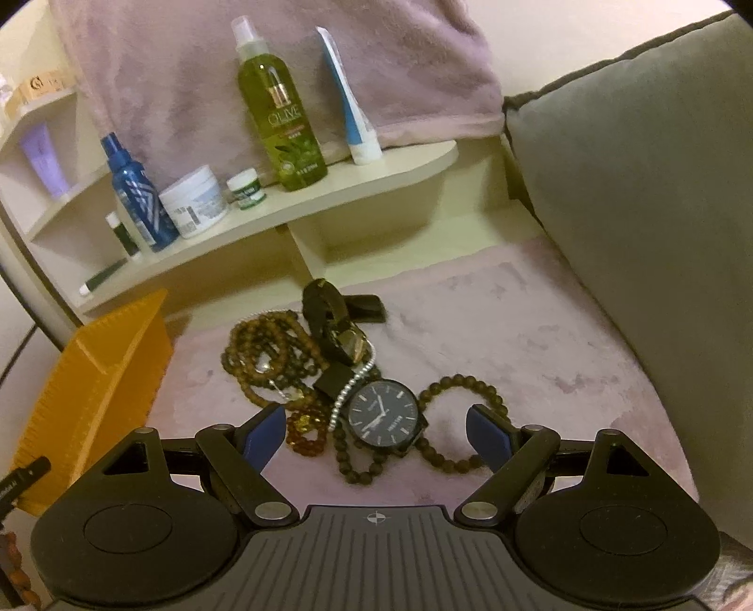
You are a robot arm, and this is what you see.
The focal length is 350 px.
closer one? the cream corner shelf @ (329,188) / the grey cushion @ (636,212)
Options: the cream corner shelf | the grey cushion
the grey cushion
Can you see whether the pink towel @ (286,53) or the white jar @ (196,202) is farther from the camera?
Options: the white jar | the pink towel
the white jar
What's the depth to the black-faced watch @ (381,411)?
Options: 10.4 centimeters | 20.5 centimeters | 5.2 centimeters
20.5 centimeters
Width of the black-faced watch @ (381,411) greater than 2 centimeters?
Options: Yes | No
Yes
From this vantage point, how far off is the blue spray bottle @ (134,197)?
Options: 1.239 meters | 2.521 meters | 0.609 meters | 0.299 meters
0.299 meters
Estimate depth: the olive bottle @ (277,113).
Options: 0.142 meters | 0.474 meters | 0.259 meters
0.259 meters
